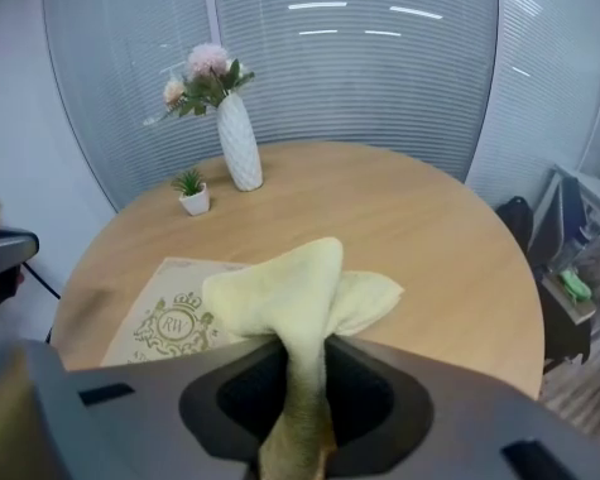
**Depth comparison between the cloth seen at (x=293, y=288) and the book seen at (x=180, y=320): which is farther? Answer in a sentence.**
Measured from the camera, the farther of the cloth seen at (x=293, y=288) and the book seen at (x=180, y=320) is the book.

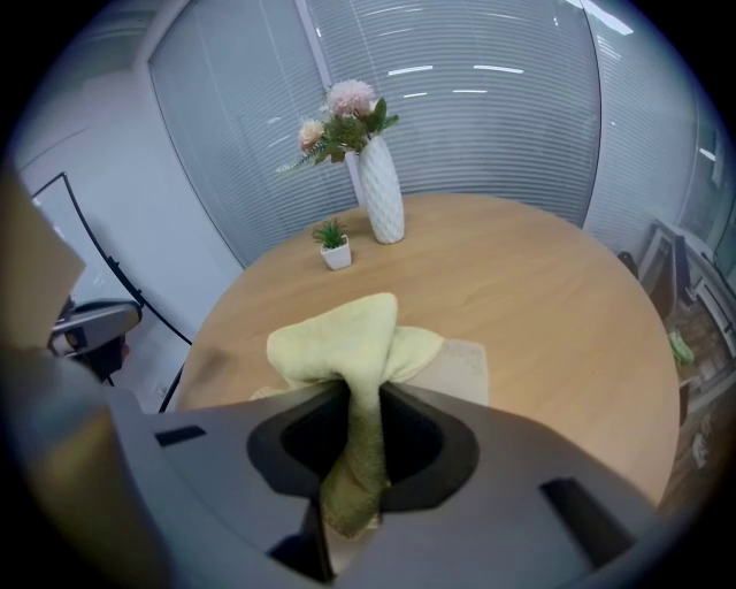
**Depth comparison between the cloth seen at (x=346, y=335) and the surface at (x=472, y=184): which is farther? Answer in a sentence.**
Measured from the camera, the farther of the cloth seen at (x=346, y=335) and the surface at (x=472, y=184) is the surface at (x=472, y=184).

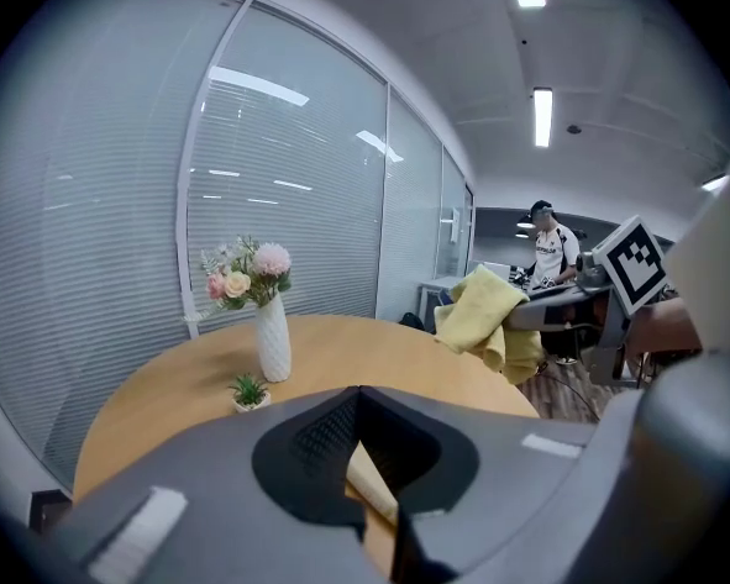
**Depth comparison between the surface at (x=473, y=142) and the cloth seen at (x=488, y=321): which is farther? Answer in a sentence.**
Measured from the camera, the farther of the surface at (x=473, y=142) and the cloth seen at (x=488, y=321) is the surface at (x=473, y=142).

